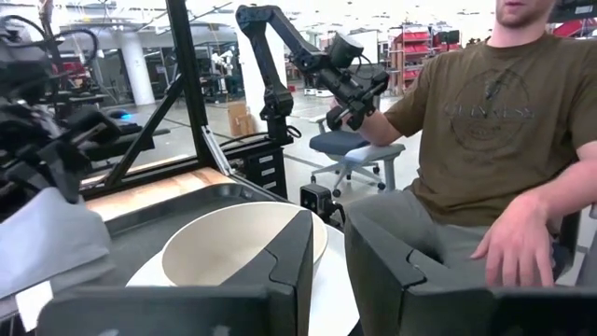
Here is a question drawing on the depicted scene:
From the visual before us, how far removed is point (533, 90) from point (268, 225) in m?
0.520

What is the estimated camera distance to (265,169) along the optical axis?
0.871m

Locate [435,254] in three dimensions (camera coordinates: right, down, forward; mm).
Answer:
(312, 194, 699)

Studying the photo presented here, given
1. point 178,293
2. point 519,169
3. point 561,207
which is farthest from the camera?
point 519,169

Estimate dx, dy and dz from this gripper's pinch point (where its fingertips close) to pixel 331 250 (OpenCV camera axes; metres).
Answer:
(0.028, 0.080, 0.267)

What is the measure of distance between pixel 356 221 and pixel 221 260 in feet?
1.086

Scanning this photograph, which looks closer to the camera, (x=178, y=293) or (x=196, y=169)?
(x=178, y=293)

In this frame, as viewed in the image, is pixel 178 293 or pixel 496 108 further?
pixel 496 108

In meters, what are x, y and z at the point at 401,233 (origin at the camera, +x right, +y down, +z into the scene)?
(0.231, 0.145, 0.693)

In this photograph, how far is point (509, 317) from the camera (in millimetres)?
35

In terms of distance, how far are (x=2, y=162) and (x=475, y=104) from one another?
2.457 feet

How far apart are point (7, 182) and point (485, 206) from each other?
784 mm

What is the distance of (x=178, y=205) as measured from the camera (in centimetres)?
53.9

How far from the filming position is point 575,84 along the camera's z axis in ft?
1.677

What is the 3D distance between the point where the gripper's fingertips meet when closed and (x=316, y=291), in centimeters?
23.8

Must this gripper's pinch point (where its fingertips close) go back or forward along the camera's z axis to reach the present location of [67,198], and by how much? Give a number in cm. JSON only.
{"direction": "forward", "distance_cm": 24.7}

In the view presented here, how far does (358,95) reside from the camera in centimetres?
65.3

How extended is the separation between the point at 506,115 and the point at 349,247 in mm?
605

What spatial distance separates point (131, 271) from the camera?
379 millimetres

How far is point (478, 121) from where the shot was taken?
593 millimetres

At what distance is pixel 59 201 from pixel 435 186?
0.679 meters

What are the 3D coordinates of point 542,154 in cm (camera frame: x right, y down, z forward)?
(44.8, -3.0, 55.5)

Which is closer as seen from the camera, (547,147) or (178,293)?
(178,293)

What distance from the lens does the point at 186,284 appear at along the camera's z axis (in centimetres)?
32.8

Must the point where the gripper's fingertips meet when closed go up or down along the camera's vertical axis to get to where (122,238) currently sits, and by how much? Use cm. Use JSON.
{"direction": "down", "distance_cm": 8.4}

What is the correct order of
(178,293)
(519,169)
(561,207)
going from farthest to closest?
1. (519,169)
2. (561,207)
3. (178,293)

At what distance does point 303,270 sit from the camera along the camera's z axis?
6.7 cm
